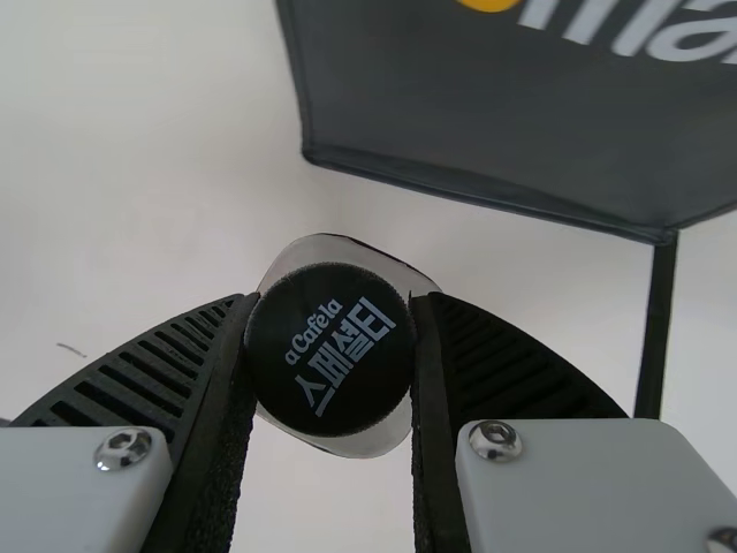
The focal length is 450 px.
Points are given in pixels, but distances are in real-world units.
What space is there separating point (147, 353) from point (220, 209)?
0.271 m

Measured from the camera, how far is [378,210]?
0.348 meters

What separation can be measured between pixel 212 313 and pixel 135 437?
0.153ft

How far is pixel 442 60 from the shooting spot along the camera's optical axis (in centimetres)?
20.9

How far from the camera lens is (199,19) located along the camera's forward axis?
378mm

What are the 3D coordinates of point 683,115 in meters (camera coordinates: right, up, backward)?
(0.144, 0.074, -0.206)

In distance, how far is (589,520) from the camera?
5.3cm

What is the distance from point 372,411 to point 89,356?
0.296 meters

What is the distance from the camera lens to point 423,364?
0.088 metres

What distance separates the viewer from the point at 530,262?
1.129 ft

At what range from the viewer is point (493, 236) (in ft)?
1.139

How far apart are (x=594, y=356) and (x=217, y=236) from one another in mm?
293

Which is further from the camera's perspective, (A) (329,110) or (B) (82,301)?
(B) (82,301)

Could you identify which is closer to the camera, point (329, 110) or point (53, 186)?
point (329, 110)

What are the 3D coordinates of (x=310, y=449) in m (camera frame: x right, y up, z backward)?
(-0.040, -0.118, -0.307)

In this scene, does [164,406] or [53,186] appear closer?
[164,406]

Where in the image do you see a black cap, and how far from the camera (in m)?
(334, 403), 0.095 m

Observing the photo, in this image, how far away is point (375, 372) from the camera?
0.311 feet
